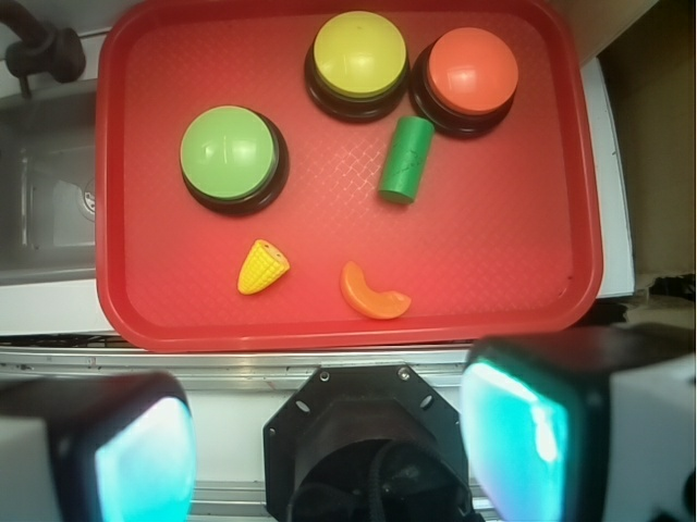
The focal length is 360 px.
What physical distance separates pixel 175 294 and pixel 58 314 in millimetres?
116

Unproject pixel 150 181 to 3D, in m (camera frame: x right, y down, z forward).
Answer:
(-0.156, -0.074, 0.305)

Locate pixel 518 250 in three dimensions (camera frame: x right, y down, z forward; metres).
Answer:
(0.162, -0.013, 0.304)

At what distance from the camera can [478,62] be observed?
277 millimetres

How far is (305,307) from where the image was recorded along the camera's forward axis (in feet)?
0.985

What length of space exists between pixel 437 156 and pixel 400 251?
0.294 feet

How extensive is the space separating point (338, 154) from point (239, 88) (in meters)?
0.106

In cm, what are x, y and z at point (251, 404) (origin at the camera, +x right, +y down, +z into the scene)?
(-6.7, 11.5, 29.7)

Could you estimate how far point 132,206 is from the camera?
30.4cm

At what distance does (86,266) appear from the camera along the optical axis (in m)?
0.309

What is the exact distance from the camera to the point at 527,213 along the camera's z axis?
306 millimetres

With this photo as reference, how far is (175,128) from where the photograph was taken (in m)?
0.308

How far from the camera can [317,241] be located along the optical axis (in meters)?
0.303

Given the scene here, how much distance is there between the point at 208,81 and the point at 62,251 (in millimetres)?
202

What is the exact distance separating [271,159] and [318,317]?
0.434 ft

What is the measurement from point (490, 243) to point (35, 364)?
16.54 inches

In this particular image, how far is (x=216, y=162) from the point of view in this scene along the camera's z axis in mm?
273

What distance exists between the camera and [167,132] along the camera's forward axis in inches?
12.12
